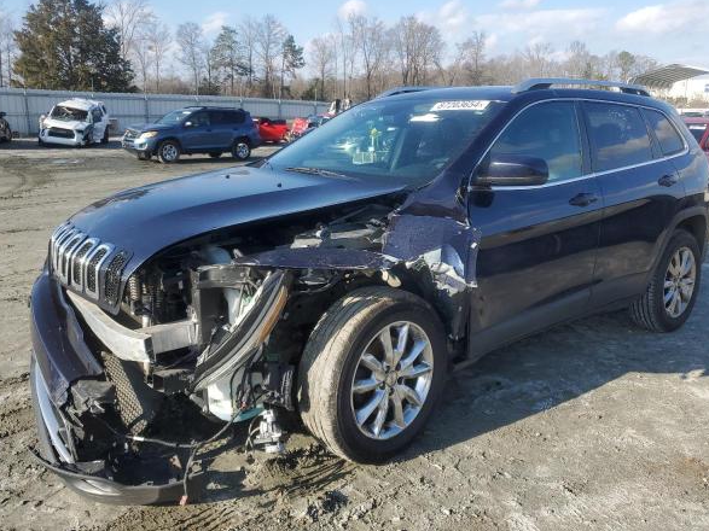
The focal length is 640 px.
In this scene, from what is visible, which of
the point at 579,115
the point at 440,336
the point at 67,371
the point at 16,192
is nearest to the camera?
the point at 67,371

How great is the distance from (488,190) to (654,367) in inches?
80.3

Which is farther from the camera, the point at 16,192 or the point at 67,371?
the point at 16,192

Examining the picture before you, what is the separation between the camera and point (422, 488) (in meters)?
3.07

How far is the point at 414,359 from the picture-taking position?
3.31m

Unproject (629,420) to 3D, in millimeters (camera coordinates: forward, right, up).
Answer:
(3790, 1623, -915)

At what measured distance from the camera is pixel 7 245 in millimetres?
8137

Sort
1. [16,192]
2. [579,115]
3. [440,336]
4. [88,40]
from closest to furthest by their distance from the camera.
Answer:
1. [440,336]
2. [579,115]
3. [16,192]
4. [88,40]

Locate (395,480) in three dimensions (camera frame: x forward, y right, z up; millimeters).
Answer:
(3124, 199, -1046)

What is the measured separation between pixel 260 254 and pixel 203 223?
0.97ft

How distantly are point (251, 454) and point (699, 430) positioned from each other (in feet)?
8.34

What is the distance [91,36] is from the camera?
51808 millimetres

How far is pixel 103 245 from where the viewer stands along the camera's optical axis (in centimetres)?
297

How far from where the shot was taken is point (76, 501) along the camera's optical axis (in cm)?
294

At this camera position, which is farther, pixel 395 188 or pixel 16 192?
pixel 16 192

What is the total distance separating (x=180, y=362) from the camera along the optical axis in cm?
290

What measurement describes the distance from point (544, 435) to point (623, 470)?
1.50 ft

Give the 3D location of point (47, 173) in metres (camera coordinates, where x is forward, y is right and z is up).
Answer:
(16.94, -8.07, 2.43)

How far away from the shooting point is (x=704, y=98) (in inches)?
2397

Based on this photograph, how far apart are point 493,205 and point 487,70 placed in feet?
179

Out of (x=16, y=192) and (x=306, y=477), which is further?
(x=16, y=192)

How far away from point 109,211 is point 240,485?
1.54 meters

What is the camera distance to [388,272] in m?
3.29
